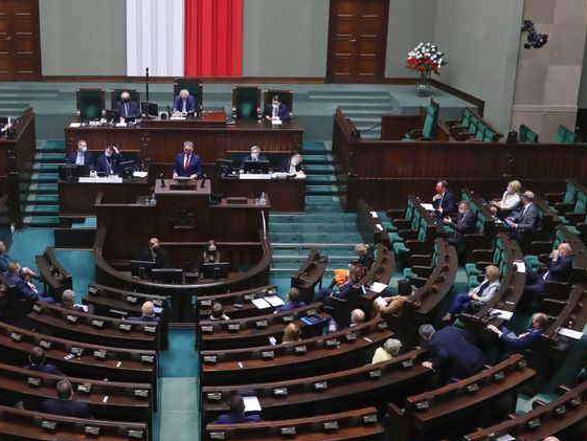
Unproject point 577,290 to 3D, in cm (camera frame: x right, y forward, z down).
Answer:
(311, 982, 77)

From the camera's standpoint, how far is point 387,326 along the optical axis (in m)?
9.47

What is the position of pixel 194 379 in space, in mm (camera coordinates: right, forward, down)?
(-1125, 9354, 1782)

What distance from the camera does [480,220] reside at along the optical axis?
1260 centimetres

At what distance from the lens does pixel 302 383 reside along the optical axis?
7831 millimetres

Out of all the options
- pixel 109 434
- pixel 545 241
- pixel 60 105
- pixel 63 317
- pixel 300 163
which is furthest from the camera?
pixel 60 105

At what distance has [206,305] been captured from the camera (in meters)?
9.96

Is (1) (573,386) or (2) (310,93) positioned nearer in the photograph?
(1) (573,386)

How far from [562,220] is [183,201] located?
556 centimetres

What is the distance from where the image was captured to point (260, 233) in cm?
1253

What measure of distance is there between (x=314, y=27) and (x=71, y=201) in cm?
904

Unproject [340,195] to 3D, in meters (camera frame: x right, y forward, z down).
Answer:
(0.81, 15.27, -0.46)

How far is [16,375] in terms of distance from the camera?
7771 millimetres

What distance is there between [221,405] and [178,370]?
2114 millimetres

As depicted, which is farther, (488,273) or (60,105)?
(60,105)

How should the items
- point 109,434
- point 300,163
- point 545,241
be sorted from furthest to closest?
point 300,163
point 545,241
point 109,434

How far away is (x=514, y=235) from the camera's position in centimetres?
1263

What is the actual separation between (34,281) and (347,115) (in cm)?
944

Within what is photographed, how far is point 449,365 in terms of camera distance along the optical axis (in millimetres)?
8427

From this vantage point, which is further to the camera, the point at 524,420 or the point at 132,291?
the point at 132,291

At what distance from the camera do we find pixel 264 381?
8497mm

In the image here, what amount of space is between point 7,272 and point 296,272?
4432 millimetres

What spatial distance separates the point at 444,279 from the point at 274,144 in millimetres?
5734
